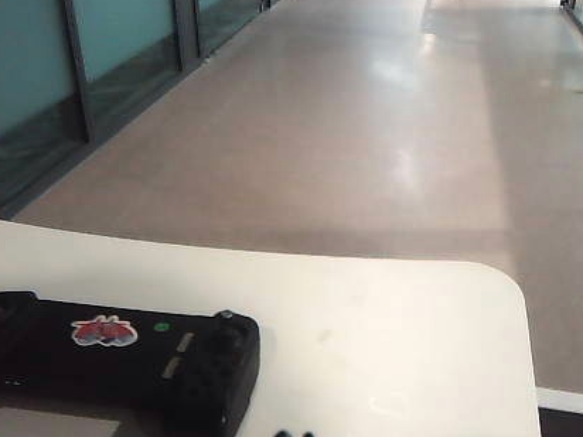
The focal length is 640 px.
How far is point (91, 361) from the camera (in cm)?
43.4
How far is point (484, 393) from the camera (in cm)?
45.5
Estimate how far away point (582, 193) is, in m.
2.302
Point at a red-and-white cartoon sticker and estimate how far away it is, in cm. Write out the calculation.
Location: (108, 331)
Edge pixels: (74, 330), (135, 330)
Apparent span = 135 - 74 = 61 px
Actual span ≈ 4.2 cm
Distance from the camera = focal length * actual span / apparent span = 640 * 4.2 / 61 = 44.1 cm
